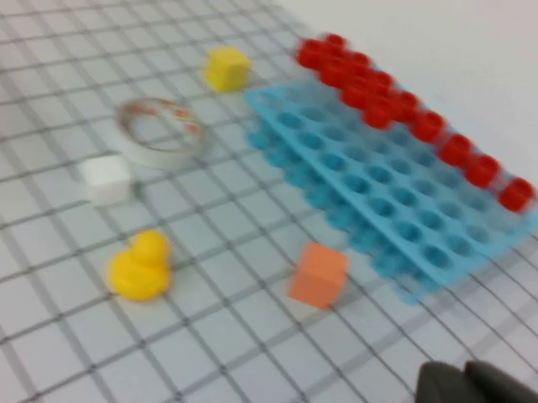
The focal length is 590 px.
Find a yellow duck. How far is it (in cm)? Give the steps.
Position in the image: (140, 273)
Opposite edges: (136, 236), (140, 299)
Size in the image = sqrt((140 - 136)^2 + (299 - 236)^2) = 63 px
True size: about 4.8 cm
Distance from the camera = focal length * true size / size in the image = 590 * 4.8 / 63 = 45.0 cm
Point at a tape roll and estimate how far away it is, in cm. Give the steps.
Position in the image: (140, 153)
Opposite edges: (120, 133), (204, 133)
Size in the image = 204 - 120 = 84 px
True size: about 8.6 cm
Distance from the camera = focal length * true size / size in the image = 590 * 8.6 / 84 = 60.4 cm
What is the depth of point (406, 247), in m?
0.49
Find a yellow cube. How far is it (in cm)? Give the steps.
Position in the image: (227, 68)
Opposite edges: (221, 90), (232, 47)
Size in the image = sqrt((232 - 221)^2 + (90 - 47)^2) = 44 px
True size: about 5.1 cm
Distance from the camera = focal length * true size / size in the image = 590 * 5.1 / 44 = 68.4 cm
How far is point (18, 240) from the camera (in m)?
0.47
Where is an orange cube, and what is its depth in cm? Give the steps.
Position in the image: (317, 283)
Opposite edges: (309, 303), (331, 249)
Size in the image = sqrt((331 - 309)^2 + (303 - 249)^2) = 58 px
True size: about 4.8 cm
Distance from the camera = focal length * true size / size in the image = 590 * 4.8 / 58 = 48.8 cm
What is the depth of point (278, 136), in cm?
59.9
